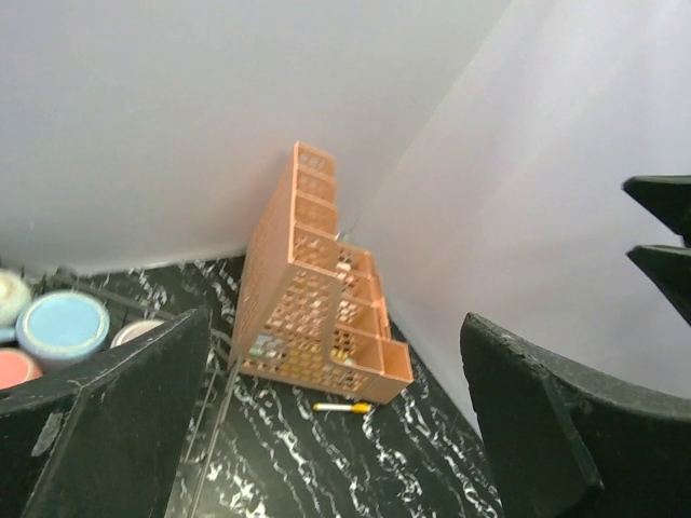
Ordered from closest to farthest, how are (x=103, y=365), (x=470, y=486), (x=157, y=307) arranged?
(x=103, y=365), (x=157, y=307), (x=470, y=486)

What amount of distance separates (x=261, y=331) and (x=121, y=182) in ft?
1.043

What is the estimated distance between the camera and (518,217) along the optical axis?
80.7cm

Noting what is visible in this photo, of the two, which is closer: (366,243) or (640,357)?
(640,357)

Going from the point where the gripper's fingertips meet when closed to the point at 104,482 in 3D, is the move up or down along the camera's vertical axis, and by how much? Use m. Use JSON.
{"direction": "down", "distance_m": 0.025}

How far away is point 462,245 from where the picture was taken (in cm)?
90.6

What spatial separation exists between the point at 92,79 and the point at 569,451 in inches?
24.68

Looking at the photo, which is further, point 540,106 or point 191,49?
point 540,106

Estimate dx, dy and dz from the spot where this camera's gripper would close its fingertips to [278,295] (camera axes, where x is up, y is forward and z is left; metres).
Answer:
(-0.028, 0.445, 0.082)

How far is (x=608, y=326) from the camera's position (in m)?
0.709

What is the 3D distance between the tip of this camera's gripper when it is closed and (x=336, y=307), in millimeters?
473

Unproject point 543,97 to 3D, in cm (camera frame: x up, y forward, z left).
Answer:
(29.6, 75.4, -37.0)

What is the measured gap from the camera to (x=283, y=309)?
0.617 m

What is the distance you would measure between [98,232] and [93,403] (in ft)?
2.330

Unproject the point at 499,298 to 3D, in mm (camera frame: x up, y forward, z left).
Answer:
(-74, 853, -327)

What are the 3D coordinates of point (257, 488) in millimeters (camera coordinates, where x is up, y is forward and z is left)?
(-327, 606, 116)

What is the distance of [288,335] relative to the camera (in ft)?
2.169

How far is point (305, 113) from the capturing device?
0.762m

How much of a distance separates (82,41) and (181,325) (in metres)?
0.524

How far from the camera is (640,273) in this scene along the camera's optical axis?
0.665 meters

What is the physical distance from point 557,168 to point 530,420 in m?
0.766

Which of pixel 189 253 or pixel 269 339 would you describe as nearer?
pixel 269 339

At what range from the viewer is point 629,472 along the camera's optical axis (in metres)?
0.062

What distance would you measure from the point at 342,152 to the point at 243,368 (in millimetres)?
482

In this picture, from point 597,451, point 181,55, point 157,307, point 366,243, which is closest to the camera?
point 597,451

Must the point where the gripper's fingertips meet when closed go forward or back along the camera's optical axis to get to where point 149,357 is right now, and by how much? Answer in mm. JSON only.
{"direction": "back", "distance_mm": 48}

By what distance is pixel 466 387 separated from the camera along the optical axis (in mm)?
917
